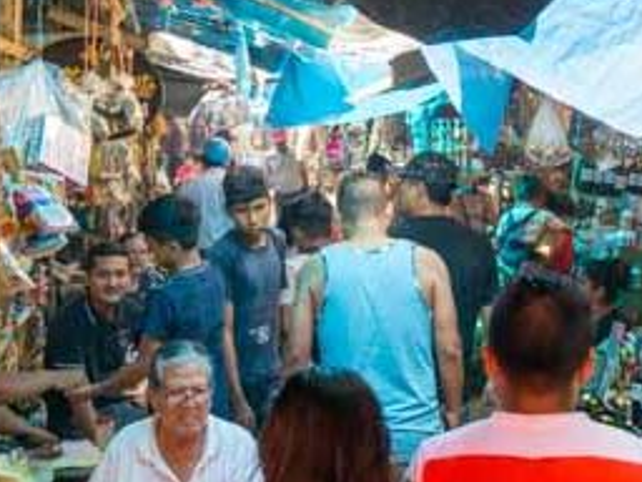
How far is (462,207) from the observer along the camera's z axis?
11390 mm

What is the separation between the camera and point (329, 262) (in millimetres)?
5467

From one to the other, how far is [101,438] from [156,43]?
6.33 metres

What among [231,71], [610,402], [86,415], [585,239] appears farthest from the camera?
[231,71]

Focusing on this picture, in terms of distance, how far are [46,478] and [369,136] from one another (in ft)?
48.9

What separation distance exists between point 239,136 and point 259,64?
953mm

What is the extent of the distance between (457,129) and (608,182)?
3798mm

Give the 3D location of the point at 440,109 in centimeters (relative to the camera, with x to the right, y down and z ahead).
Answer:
(139, -153, 1359)

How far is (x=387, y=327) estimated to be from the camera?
530 cm

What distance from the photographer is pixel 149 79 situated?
952cm

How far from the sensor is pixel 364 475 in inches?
97.9

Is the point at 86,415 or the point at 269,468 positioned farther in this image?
the point at 86,415

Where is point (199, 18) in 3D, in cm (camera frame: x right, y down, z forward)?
(-118, -216, 1153)

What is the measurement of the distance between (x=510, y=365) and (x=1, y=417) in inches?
139

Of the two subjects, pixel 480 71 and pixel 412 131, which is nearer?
pixel 480 71

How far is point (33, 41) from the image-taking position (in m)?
7.00

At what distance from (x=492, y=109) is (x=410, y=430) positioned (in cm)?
223

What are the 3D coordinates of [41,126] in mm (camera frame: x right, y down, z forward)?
(-1049, -428, 4458)

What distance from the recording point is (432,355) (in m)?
5.47

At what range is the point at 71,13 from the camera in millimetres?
8415

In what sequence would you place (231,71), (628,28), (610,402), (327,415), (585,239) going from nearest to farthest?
(327,415), (628,28), (610,402), (585,239), (231,71)

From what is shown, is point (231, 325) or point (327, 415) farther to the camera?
point (231, 325)

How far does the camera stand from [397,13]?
351 cm
